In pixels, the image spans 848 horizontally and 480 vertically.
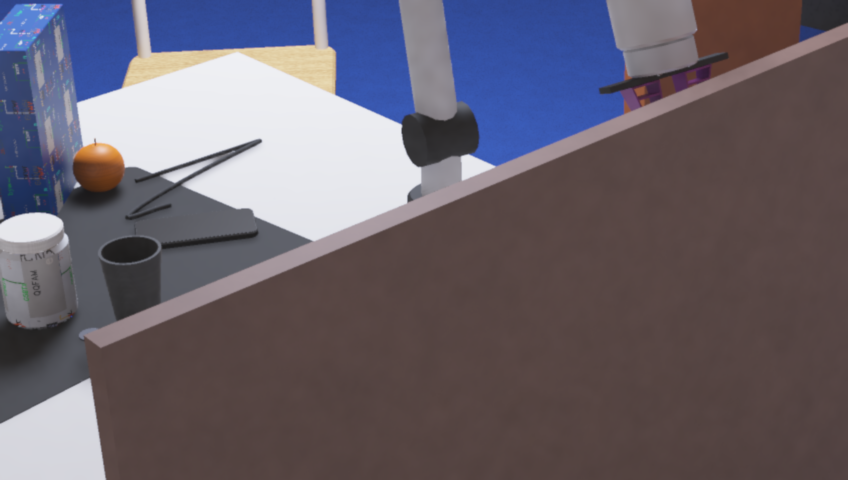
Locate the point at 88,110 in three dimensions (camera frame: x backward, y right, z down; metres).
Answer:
(-2.306, -0.466, -0.180)

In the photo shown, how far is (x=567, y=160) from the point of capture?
1204 millimetres

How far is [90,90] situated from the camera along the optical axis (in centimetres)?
462.2

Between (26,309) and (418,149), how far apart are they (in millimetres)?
474

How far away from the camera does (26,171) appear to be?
1.965 metres

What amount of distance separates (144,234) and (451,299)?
84.7 cm

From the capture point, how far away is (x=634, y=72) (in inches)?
57.81

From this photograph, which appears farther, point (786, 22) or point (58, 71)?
point (786, 22)

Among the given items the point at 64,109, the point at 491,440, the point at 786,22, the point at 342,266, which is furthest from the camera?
the point at 786,22

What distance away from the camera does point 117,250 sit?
1761mm

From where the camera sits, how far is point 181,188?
2070mm

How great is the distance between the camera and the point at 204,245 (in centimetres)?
193.1

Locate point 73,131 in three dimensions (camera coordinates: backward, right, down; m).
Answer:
(-2.078, -0.439, -0.136)

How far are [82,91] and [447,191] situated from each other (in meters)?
3.617

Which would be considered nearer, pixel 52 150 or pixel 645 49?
pixel 645 49

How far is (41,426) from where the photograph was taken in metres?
1.609

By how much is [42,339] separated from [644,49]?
28.37 inches
